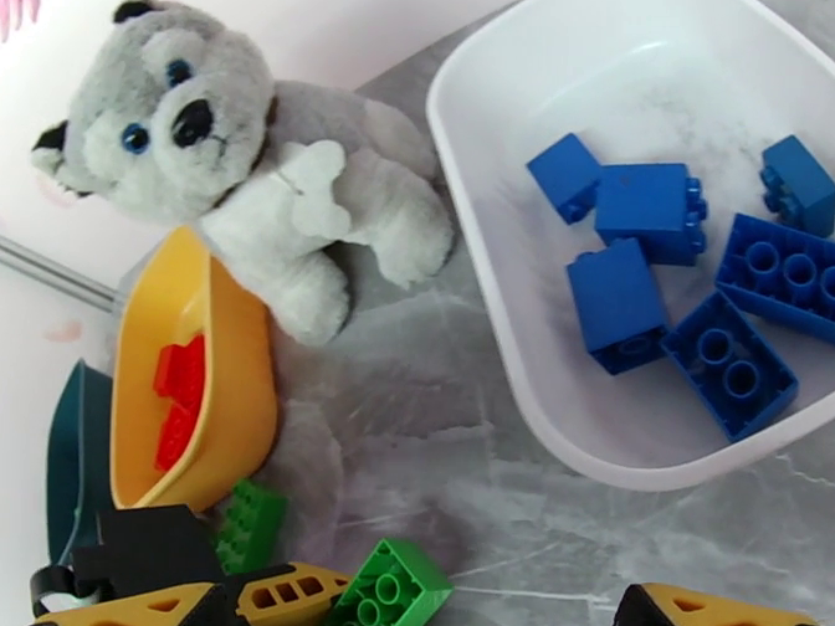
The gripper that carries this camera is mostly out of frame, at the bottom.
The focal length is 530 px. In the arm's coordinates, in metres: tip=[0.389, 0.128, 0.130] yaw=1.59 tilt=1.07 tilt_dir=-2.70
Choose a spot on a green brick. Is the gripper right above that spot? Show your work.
Green brick: at (399, 588)
Where the gripper would land: (615, 591)
Gap right in the picture ≈ -0.076 m
Gap up in the picture ≈ 0.007 m
Picture right, in the arm's axes = (cos(yaw), sin(yaw)) = (cos(1.59), sin(1.59)) = (-0.019, 1.000)
Picture up, in the arm's axes = (-sin(yaw), cos(yaw)) = (-1.000, -0.019)
Move = gap right × picture right + gap up × picture up = -0.076 × (-0.019, 1.000) + 0.007 × (-1.000, -0.019) = (-0.006, -0.076) m
Goal = tip + move = (0.389, 0.128) + (-0.006, -0.076) = (0.383, 0.052) m
Length of the move = √((-0.006)² + (-0.076)²) = 0.076 m
Lined up (within 0.02 m)? 0.076 ≥ 0.02, so no
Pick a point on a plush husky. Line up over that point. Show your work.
Plush husky: at (182, 129)
Where the gripper would land: (615, 591)
Gap right in the picture ≈ -0.091 m
Gap up in the picture ≈ 0.168 m
Picture right, in the arm's axes = (cos(yaw), sin(yaw)) = (cos(1.59), sin(1.59)) = (-0.019, 1.000)
Picture up, in the arm's axes = (-sin(yaw), cos(yaw)) = (-1.000, -0.019)
Move = gap right × picture right + gap up × picture up = -0.091 × (-0.019, 1.000) + 0.168 × (-1.000, -0.019) = (-0.166, -0.094) m
Goal = tip + move = (0.389, 0.128) + (-0.166, -0.094) = (0.223, 0.034) m
Length of the move = √((-0.166)² + (-0.094)²) = 0.191 m
Lined up before the move (within 0.02 m)? 0.191 ≥ 0.02, so no
